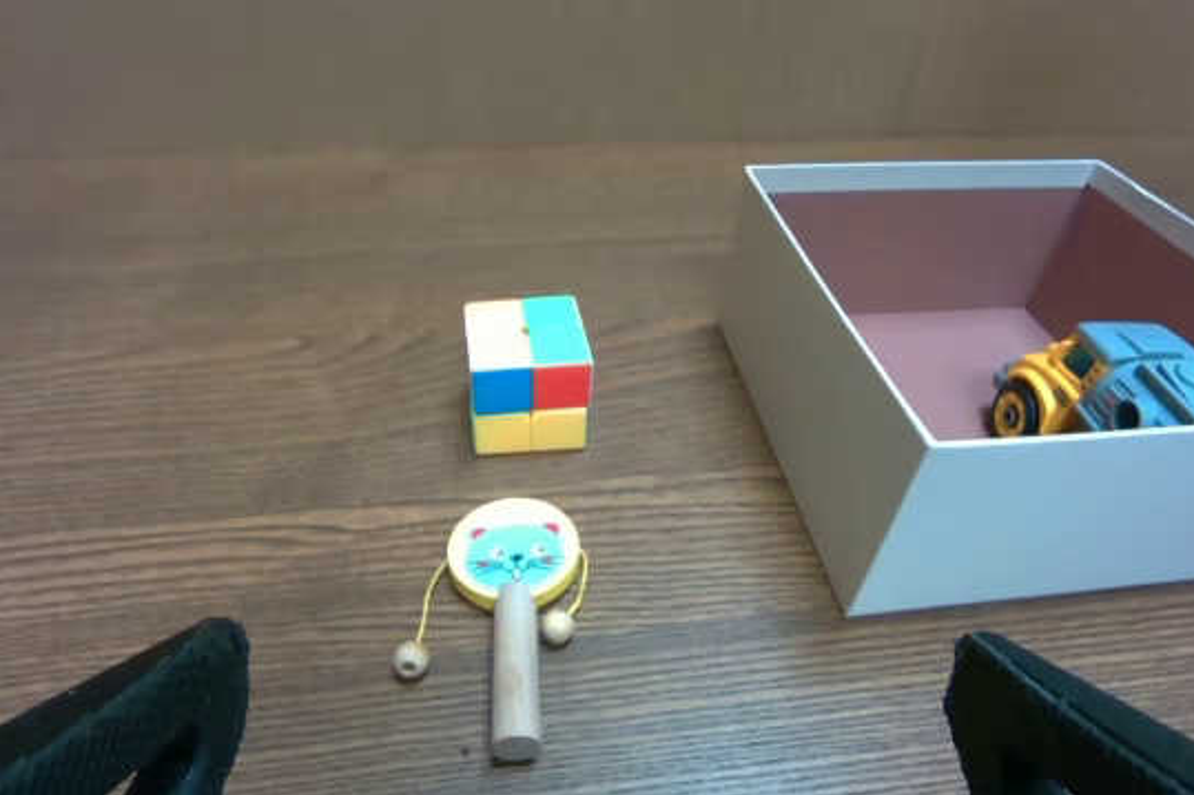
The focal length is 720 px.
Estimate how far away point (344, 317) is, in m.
0.39
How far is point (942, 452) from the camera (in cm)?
20.5
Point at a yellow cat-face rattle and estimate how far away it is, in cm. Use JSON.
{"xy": [515, 563], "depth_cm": 26.6}
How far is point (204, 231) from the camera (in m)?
0.46
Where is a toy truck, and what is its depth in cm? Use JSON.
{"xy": [1119, 377], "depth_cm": 27.7}
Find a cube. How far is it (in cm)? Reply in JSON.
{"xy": [559, 424], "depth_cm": 31.2}
